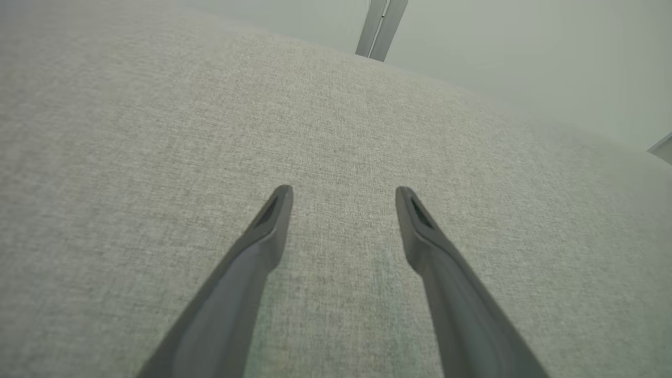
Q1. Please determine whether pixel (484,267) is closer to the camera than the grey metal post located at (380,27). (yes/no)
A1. yes

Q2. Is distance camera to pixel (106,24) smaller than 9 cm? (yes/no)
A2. no

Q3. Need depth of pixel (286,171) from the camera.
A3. Roughly 14.6 cm from the viewpoint.

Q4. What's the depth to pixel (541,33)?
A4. It's roughly 55.4 cm from the lens.

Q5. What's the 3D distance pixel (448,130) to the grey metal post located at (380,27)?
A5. About 45.0 cm, straight-line.

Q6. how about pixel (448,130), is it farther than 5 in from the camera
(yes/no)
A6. yes

